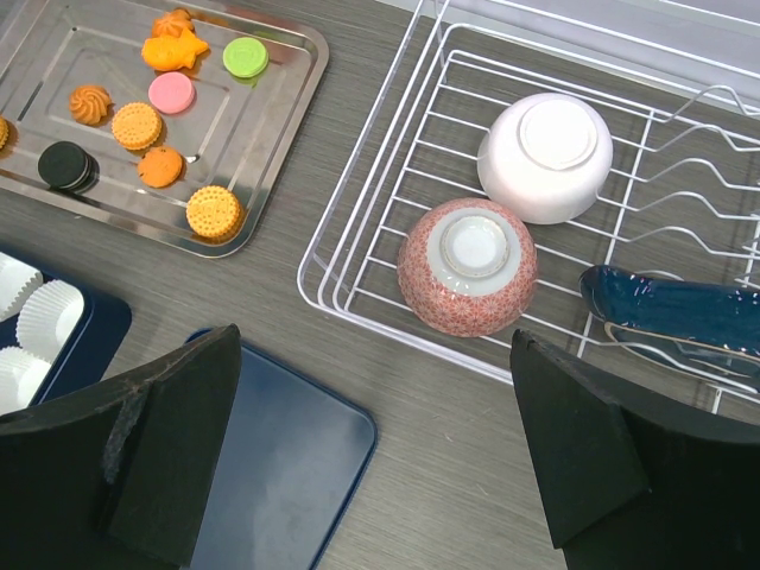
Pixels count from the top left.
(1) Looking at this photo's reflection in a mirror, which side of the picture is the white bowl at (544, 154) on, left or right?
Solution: left
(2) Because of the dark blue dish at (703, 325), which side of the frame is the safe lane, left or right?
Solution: left
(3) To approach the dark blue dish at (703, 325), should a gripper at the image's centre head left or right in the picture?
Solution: right
